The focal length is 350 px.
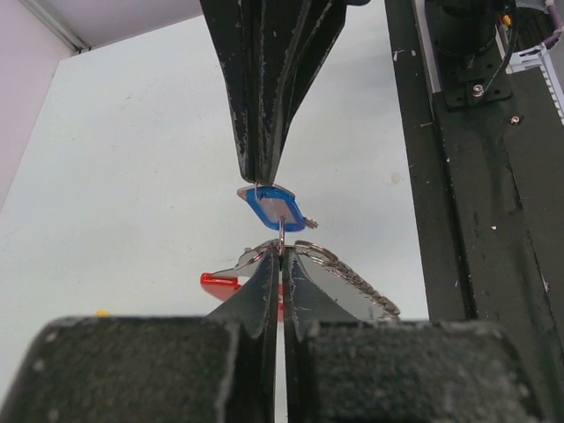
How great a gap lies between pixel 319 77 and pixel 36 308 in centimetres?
53.9

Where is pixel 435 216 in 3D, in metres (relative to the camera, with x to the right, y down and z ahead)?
(0.166, 0.002, 0.379)

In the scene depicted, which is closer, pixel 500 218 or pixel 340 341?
pixel 340 341

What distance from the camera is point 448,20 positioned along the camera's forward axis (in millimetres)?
392

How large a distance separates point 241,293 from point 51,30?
951mm

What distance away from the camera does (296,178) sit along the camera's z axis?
17.75 inches

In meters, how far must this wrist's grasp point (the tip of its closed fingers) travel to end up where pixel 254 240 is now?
0.287

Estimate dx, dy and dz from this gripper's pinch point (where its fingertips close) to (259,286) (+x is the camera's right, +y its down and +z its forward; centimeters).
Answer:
(-0.6, 0.3, -5.0)

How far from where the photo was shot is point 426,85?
0.451 m

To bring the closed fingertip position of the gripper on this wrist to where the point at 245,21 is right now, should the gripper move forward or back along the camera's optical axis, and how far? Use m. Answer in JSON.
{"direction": "back", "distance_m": 0.046}

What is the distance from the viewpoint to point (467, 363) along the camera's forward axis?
0.105 feet

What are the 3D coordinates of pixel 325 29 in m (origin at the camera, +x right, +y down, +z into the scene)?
(0.016, -0.074, 0.137)

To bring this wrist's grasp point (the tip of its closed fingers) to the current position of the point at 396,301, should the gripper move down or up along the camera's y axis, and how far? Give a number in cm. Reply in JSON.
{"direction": "down", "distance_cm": 7.3}

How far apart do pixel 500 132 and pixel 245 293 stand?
40.0 cm

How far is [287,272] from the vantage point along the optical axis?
0.114 metres

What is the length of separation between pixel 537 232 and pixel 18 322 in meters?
0.678

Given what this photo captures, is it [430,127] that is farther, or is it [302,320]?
[430,127]

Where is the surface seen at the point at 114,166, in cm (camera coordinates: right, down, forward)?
(-28.7, -7.9, 57.5)

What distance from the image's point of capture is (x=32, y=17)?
728 mm

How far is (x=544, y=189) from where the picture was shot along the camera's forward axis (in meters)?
0.346

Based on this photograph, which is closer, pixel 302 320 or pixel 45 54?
pixel 302 320

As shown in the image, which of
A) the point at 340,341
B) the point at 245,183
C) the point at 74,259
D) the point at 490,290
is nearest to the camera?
the point at 340,341

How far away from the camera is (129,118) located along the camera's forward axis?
612mm

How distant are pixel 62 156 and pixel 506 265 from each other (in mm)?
712

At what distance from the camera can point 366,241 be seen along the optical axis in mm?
390

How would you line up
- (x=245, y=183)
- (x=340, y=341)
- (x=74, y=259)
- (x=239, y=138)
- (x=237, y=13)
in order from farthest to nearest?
(x=74, y=259), (x=245, y=183), (x=239, y=138), (x=237, y=13), (x=340, y=341)

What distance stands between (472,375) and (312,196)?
40.5 centimetres
